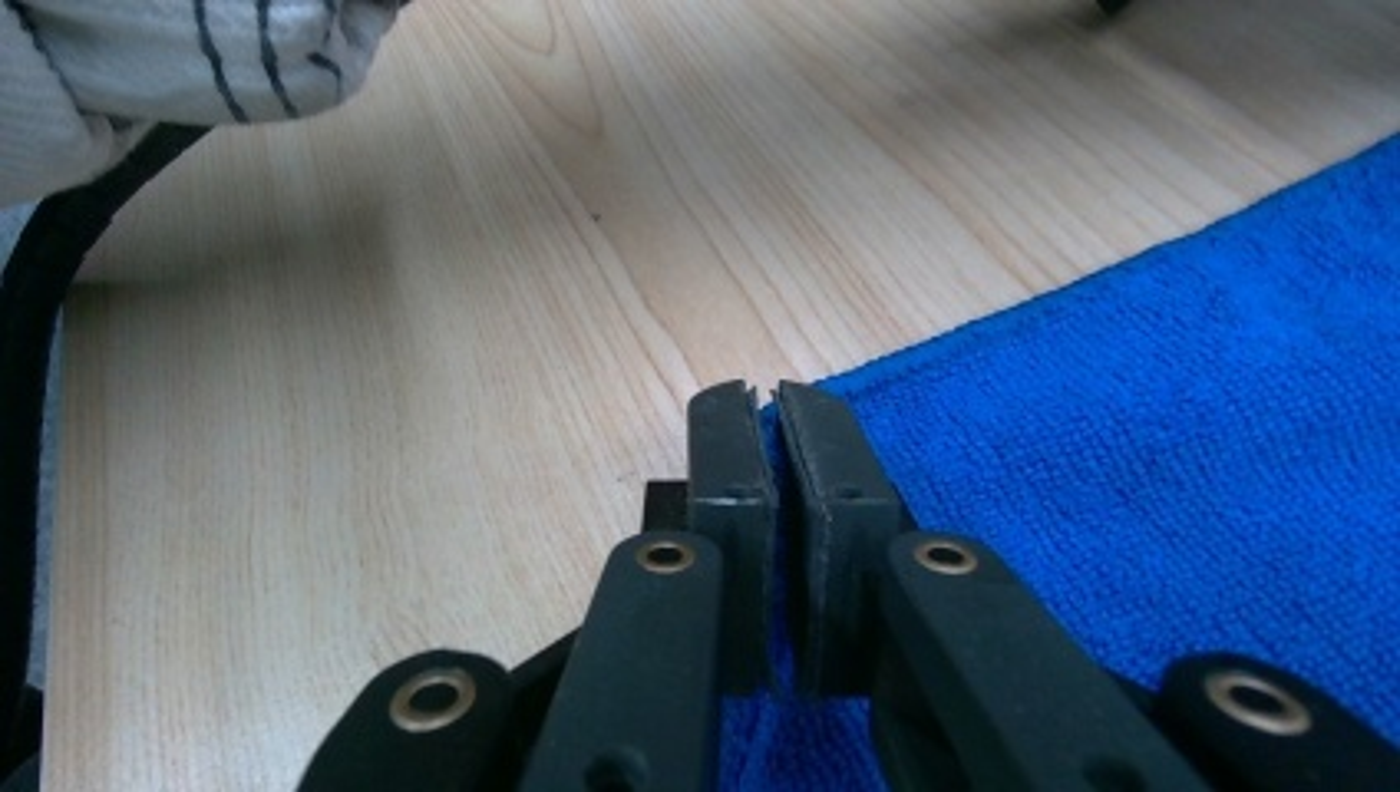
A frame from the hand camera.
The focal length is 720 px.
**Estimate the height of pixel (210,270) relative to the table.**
0.0 centimetres

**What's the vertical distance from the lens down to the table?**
11.5 centimetres

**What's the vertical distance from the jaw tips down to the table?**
1.6 centimetres

